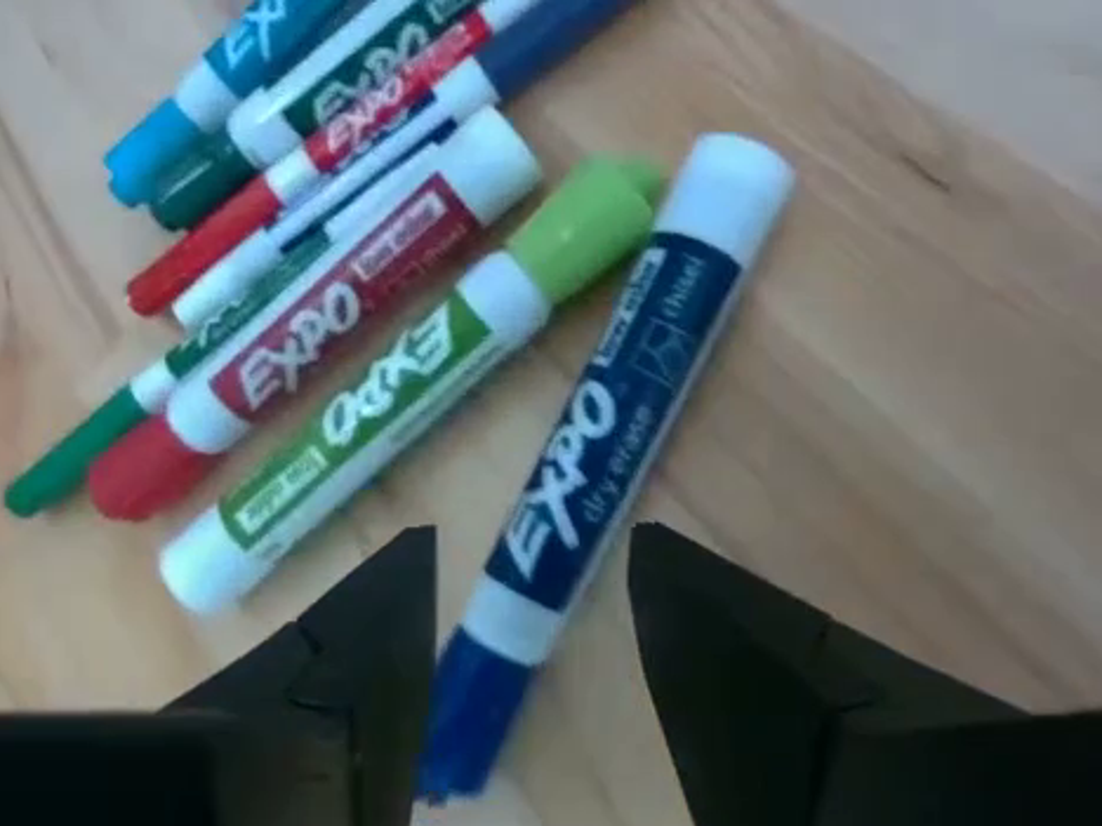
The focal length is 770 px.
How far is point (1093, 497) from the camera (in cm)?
10.9
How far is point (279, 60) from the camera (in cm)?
18.0
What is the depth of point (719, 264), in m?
0.124
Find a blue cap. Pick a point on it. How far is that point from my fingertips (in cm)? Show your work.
Where the fingertips would meet: at (541, 564), depth ≈ 11.0 cm
Blue cap: at (483, 702), depth ≈ 12.6 cm
Forward = object depth - fingertip depth = 12.6 - 11.0 = 1.6 cm
Right of the fingertips ≈ -0.8 cm
Down from the fingertips ≈ 2.6 cm
Straight-line distance = √(forward² + right² + down²) = √(1.6² + (-0.8)² + 2.6²) = 3.2 cm
